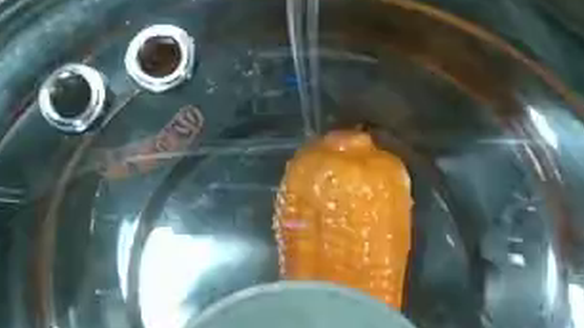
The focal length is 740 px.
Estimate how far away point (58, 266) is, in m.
0.256
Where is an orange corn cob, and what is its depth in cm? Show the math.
Location: (346, 218)
Edges: (273, 207), (411, 222)
Size in the image = √((411 - 273)² + (222 - 207)²) = 139 px
Physical size ≈ 4.9 cm
Distance = focal length · physical size / size in the image = 740 · 4.9 / 139 = 26.1 cm
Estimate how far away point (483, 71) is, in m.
0.231
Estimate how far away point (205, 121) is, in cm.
26.0
